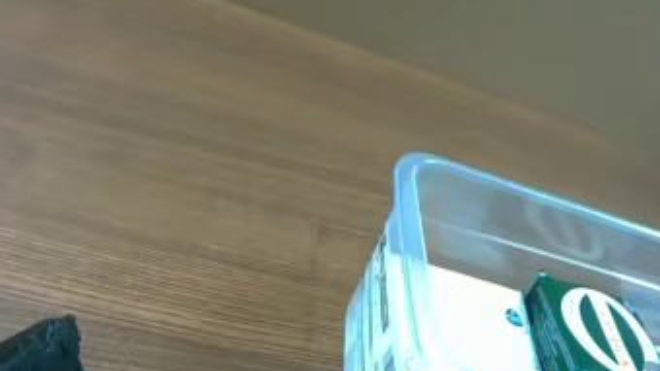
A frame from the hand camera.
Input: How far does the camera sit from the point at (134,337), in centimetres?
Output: The depth is 29 cm.
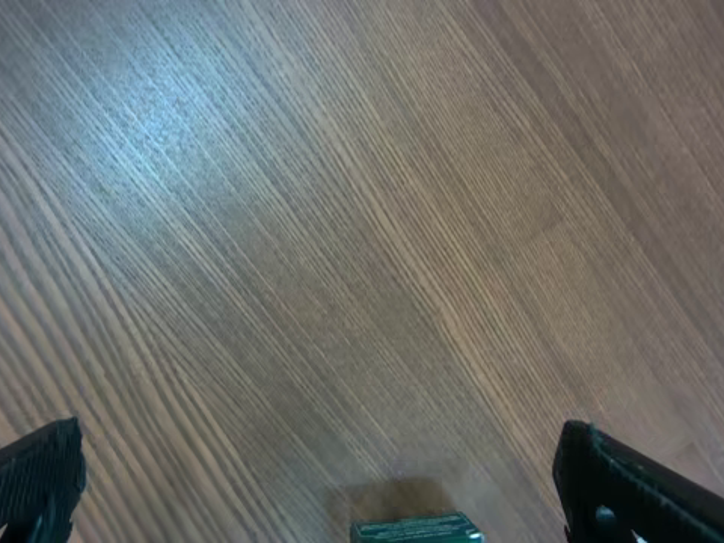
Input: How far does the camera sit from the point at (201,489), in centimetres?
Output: The depth is 23 cm.
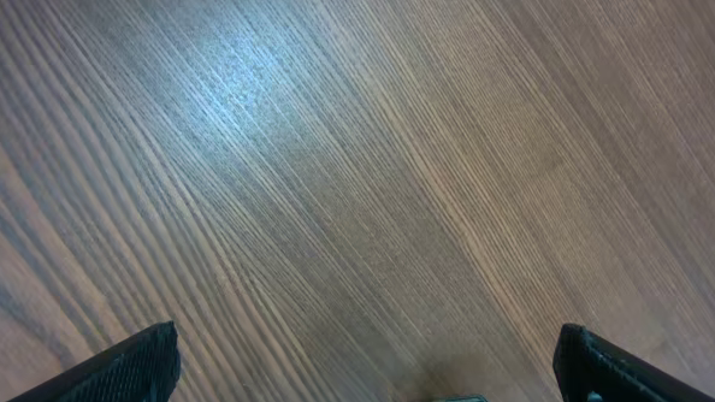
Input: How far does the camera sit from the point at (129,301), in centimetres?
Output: The depth is 23 cm.
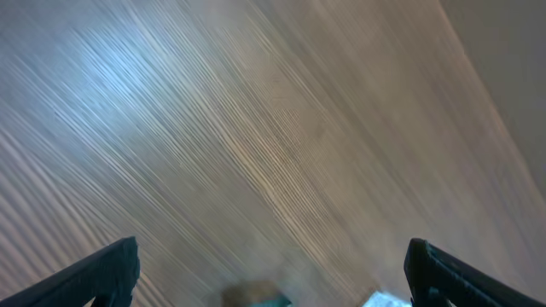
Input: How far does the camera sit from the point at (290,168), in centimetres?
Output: The depth is 29 cm.
